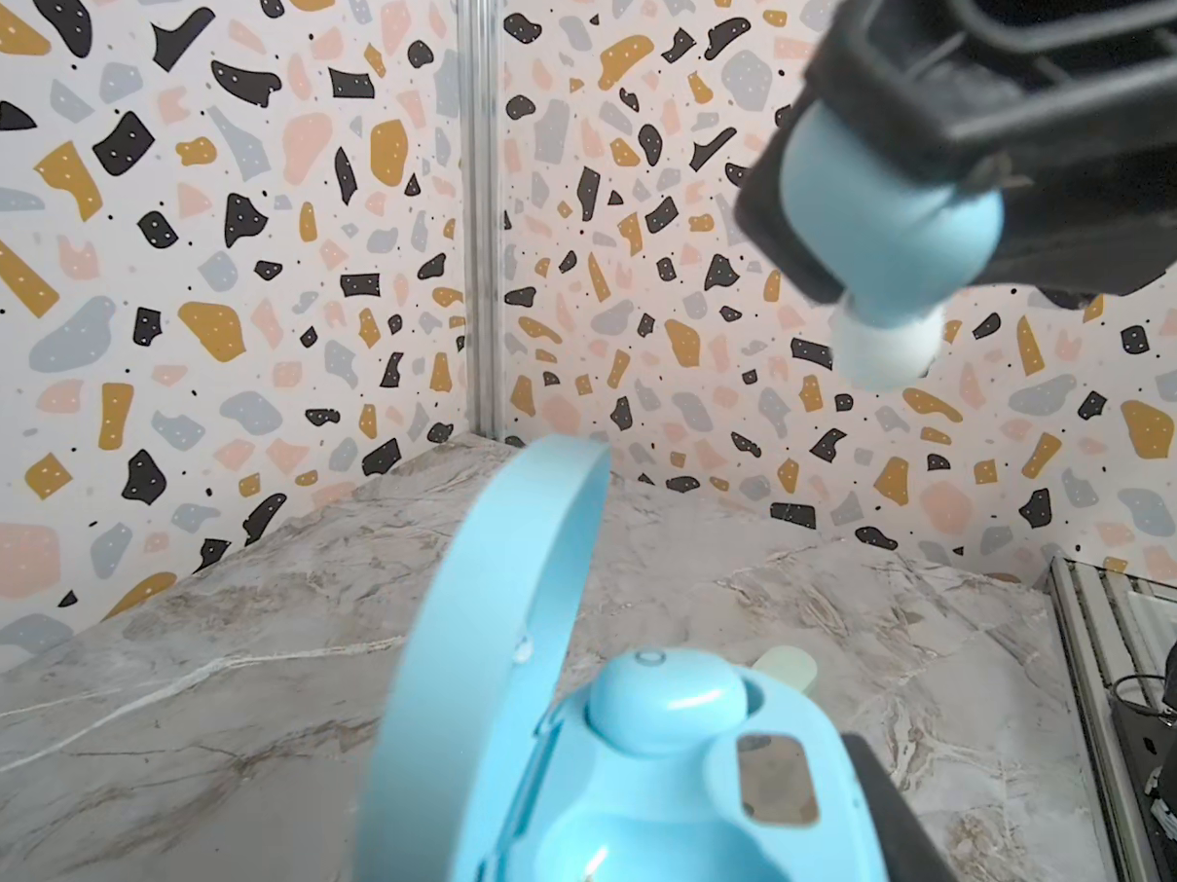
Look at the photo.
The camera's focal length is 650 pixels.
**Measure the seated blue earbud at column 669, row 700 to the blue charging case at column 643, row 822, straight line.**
1.5 cm.

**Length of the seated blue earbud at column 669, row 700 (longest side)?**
2.1 cm.

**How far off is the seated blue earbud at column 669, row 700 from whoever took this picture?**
8.3 cm.

